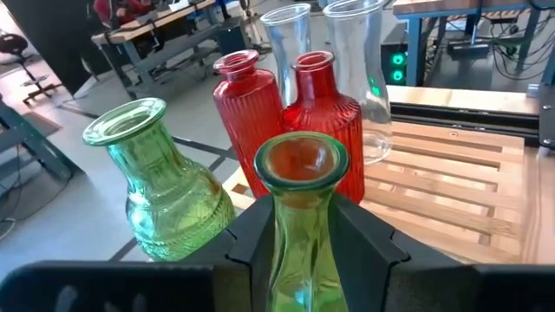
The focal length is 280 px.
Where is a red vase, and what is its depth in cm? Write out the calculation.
Position in the image: (324, 112)
Edges: (285, 129), (361, 126)
Apparent size = √((361 - 285)² + (129 - 126)²) = 76 px
True size ≈ 5.6 cm
Depth = focal length × true size / apparent size = 280 × 5.6 / 76 = 20.6 cm
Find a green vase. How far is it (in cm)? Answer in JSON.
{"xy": [179, 211], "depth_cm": 17.1}
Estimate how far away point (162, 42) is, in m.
3.30
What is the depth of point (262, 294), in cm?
7.3
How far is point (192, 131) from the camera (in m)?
2.65
